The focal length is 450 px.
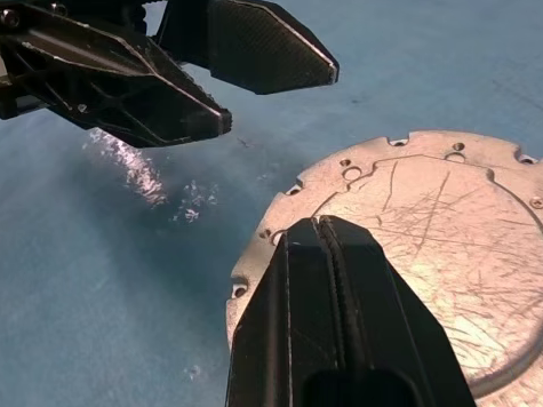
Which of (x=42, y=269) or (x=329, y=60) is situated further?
(x=42, y=269)

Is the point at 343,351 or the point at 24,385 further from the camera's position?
the point at 24,385

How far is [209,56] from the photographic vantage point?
15.9 cm

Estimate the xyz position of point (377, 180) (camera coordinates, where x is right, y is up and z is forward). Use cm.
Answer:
(3.0, 0.7, 12.6)

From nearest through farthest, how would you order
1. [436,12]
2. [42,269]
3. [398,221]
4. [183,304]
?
[398,221] → [183,304] → [42,269] → [436,12]

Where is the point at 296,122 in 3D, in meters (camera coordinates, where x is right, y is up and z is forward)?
(0.014, 0.044, 0.244)

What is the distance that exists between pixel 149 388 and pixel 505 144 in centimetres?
14.5

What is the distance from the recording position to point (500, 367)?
88 millimetres

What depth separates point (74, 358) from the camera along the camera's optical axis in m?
0.188

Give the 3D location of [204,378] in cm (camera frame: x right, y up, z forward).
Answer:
(-2.4, -6.2, 16.3)

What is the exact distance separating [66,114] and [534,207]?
12.7cm

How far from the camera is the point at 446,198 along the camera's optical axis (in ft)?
0.379

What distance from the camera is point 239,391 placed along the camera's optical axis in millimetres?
62

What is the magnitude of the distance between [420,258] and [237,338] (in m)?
0.054

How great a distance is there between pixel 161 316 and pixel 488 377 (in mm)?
133

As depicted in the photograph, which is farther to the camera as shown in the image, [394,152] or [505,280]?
[394,152]

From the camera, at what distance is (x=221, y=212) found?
0.708ft

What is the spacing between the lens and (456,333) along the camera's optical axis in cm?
9.4

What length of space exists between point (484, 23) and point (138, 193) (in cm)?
22.2

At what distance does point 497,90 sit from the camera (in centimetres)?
21.9

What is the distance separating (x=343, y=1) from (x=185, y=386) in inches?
11.29

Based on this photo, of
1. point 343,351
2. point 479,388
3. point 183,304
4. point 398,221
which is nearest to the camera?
point 343,351

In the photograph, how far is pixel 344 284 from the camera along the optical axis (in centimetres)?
7.2
